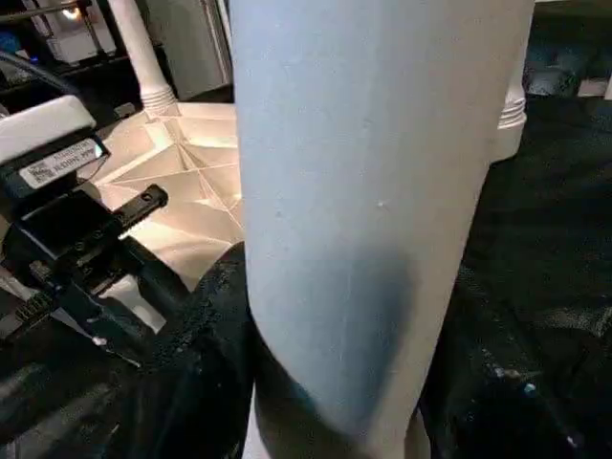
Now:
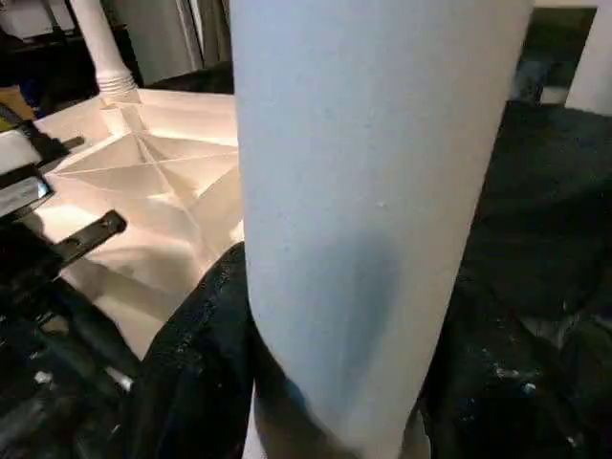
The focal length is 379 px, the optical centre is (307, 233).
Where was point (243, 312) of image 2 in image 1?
on the gripper
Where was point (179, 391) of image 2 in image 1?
on the gripper
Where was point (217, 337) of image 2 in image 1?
on the gripper
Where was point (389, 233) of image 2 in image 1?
moved
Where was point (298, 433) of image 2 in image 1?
on the gripper
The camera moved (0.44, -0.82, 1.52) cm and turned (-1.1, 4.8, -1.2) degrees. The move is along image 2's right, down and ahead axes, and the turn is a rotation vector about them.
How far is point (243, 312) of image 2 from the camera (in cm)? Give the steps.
Same point in image 1: it moves with the camera, so can't triangulate
Depth ≈ 7.6 cm
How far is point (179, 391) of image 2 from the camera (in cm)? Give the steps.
Same point in image 1: it moves with the camera, so can't triangulate
Depth ≈ 6.0 cm
